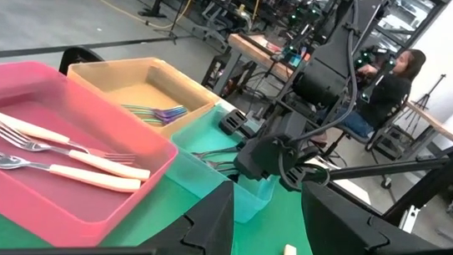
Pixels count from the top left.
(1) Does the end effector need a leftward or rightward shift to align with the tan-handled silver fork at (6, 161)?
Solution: left
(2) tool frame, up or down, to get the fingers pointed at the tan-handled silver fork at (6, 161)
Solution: Down
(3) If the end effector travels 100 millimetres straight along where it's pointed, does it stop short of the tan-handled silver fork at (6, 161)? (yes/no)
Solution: Yes
